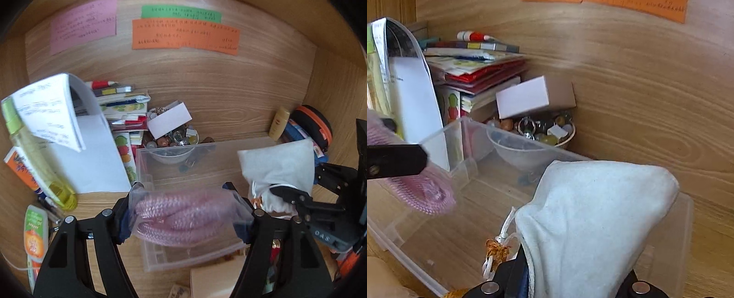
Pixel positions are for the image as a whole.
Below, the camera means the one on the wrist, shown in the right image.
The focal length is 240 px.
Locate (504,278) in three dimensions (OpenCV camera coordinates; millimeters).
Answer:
(-18, 48, 80)

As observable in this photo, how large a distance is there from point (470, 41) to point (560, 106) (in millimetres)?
165

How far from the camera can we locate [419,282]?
16.7cm

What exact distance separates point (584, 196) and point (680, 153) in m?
0.22

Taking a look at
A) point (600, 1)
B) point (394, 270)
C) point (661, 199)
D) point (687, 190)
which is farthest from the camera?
point (687, 190)

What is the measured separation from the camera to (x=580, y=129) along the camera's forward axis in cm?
32.7

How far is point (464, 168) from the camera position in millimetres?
281

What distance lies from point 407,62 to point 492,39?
119 mm

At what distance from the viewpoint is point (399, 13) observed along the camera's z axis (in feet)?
1.11

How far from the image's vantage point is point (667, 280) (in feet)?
0.41

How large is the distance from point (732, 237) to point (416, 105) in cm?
44.6

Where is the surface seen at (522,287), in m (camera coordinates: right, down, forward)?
(-0.011, 0.049, 0.075)

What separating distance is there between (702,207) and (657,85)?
16.9 cm

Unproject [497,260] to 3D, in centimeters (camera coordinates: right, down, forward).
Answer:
(-3.3, 6.6, 12.9)

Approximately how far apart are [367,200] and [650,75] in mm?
392

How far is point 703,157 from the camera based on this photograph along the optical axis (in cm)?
25.3

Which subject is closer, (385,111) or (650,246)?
(650,246)

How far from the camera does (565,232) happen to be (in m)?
0.10

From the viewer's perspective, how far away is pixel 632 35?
239 millimetres

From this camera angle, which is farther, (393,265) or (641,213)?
(393,265)

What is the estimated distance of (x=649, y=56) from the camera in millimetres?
241

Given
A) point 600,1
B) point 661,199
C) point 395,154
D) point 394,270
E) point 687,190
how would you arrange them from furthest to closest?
1. point 687,190
2. point 600,1
3. point 394,270
4. point 395,154
5. point 661,199

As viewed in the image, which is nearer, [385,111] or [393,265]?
[393,265]
